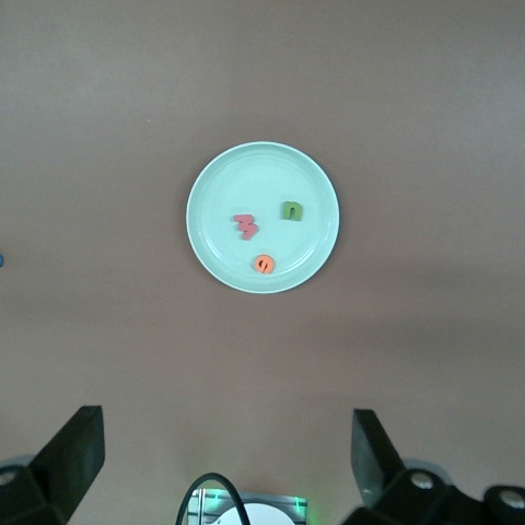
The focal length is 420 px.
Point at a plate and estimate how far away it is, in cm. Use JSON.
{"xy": [270, 183], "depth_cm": 55.7}
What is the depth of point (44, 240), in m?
0.590
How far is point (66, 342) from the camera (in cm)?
63.1
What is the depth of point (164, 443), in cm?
67.1
